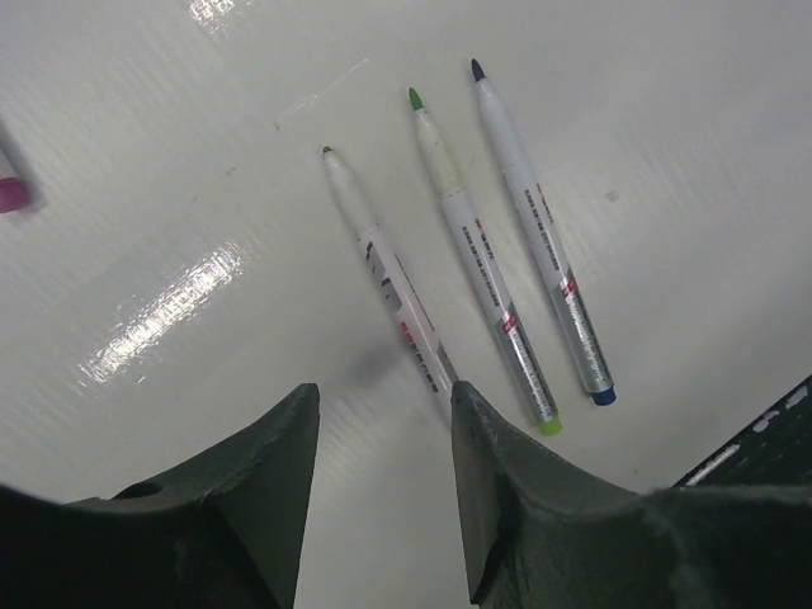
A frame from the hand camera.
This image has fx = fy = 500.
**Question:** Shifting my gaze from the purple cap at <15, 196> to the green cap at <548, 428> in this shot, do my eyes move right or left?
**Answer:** Right

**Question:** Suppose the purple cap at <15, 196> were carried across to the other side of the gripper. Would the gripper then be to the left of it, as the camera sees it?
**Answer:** Yes

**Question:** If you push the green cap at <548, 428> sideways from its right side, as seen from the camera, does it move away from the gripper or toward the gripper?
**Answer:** Toward the gripper

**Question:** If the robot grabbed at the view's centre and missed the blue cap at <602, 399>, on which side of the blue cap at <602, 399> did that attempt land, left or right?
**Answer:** Left

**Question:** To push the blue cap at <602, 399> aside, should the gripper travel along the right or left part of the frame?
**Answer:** Right

